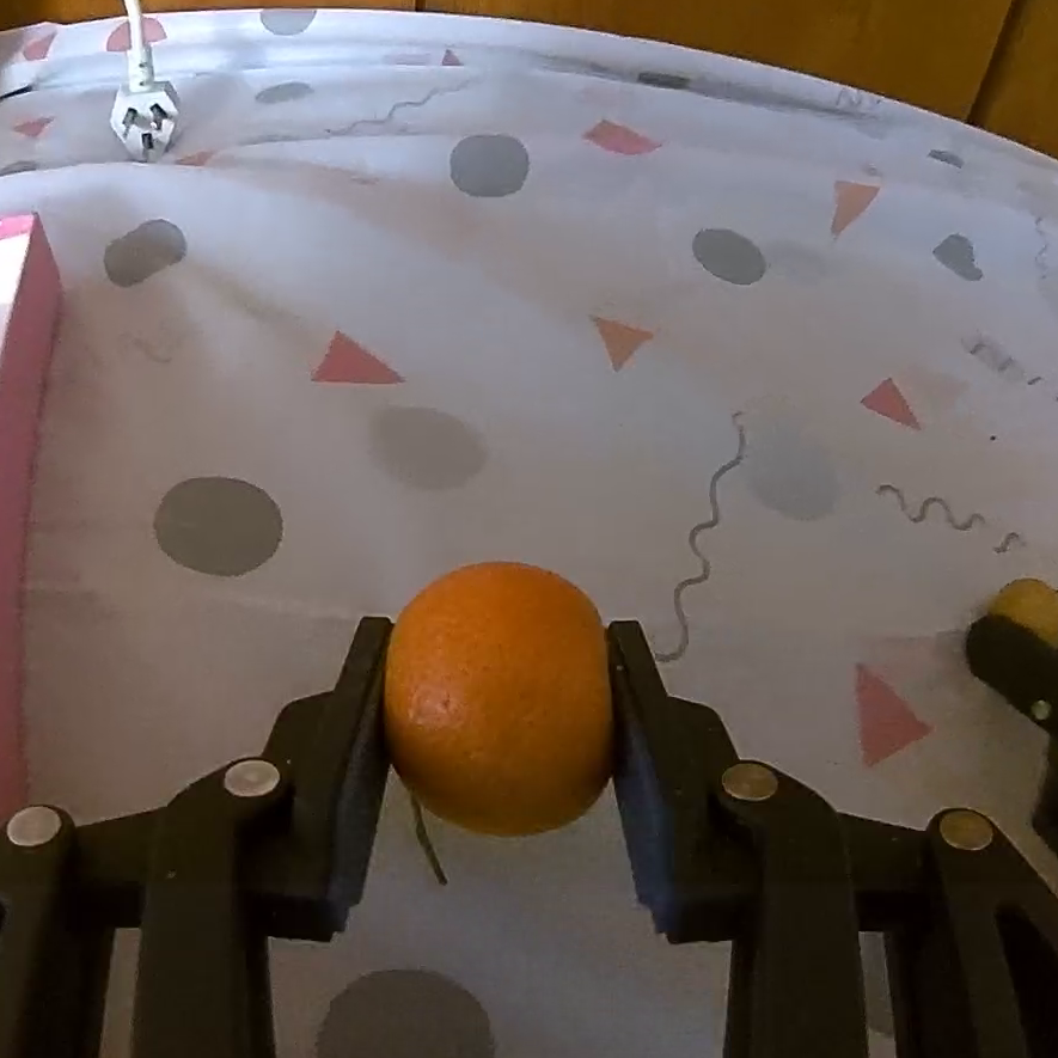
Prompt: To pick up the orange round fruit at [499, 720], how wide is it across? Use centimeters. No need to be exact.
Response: 3 centimeters

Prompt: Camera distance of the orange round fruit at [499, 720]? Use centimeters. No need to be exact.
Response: 9 centimeters

